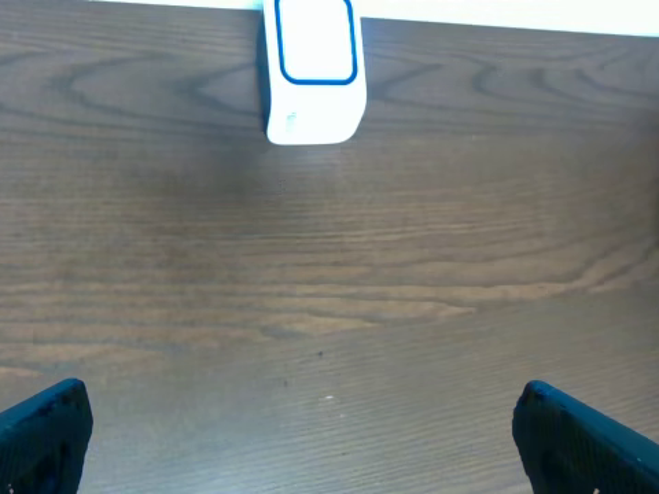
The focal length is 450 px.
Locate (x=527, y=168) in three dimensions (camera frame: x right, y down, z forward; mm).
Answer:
(222, -89, 515)

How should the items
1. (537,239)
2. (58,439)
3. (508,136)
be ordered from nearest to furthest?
(58,439)
(537,239)
(508,136)

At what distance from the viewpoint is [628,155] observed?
0.571 meters

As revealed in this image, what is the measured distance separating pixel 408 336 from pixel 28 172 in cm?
35.4

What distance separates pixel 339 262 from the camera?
40.9cm

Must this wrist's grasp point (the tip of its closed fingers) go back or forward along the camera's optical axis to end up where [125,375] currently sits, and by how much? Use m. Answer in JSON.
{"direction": "forward", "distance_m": 0.232}

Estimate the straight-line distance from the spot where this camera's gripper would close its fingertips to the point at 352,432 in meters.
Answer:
0.295

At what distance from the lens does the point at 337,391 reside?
37.1 cm

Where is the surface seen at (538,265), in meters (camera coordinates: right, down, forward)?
(0.215, 0.019, 0.475)

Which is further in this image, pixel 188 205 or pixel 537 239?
pixel 537 239

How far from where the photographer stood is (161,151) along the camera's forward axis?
39.2cm

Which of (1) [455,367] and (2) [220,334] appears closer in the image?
(2) [220,334]

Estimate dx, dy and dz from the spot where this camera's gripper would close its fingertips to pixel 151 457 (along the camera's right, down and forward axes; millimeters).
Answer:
(-122, 120, 220)

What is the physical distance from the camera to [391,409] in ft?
1.247

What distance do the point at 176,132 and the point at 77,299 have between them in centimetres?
17.1

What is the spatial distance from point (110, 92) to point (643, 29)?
70.9 centimetres

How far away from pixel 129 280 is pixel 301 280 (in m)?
0.143

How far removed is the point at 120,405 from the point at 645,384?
0.495 meters

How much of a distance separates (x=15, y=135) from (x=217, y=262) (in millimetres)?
202

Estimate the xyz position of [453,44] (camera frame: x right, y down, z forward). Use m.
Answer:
(0.148, -0.244, 0.545)

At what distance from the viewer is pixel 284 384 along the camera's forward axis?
14.17 inches

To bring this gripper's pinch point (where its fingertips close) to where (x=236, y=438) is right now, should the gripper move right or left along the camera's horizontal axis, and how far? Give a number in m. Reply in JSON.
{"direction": "left", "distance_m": 0.064}

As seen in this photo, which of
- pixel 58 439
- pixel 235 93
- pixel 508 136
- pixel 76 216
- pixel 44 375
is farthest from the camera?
pixel 508 136

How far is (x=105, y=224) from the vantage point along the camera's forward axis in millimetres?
357

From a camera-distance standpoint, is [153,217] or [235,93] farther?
[235,93]

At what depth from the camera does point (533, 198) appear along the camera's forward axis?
50.3 centimetres

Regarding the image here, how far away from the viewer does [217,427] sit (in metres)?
0.334
